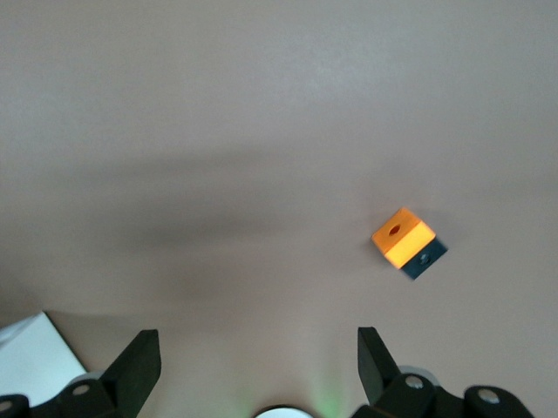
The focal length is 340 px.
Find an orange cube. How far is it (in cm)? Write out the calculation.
Pixel: (405, 241)
Edge pixels: (387, 221), (429, 266)
Span in the image = sqrt((429 - 387)**2 + (266 - 221)**2) = 62 px
Real span ~ 9.3 cm
Distance = focal length * real span / span in the image = 340 * 9.3 / 62 = 51.0 cm
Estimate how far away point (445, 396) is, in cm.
10.5
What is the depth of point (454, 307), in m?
0.60
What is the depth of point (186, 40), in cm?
46.3
